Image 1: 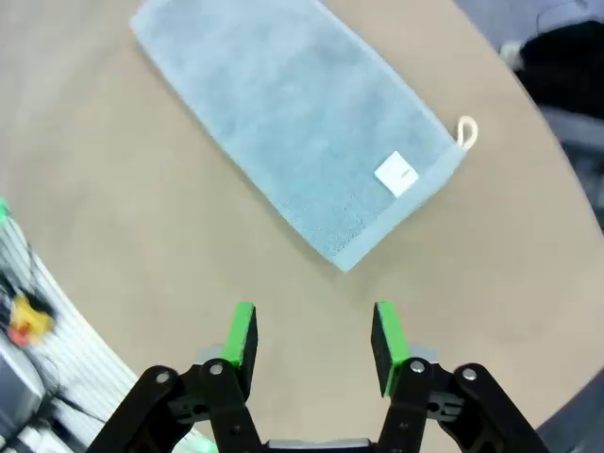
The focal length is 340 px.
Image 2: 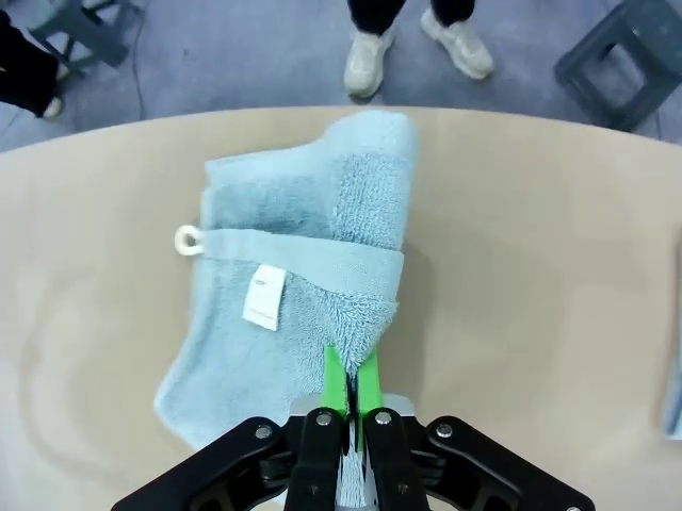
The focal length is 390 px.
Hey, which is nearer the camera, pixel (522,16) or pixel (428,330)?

pixel (428,330)

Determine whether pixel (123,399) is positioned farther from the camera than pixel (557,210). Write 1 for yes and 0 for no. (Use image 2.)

1

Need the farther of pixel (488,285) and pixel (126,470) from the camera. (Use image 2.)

pixel (126,470)

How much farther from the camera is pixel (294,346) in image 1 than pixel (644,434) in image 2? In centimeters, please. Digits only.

15.9

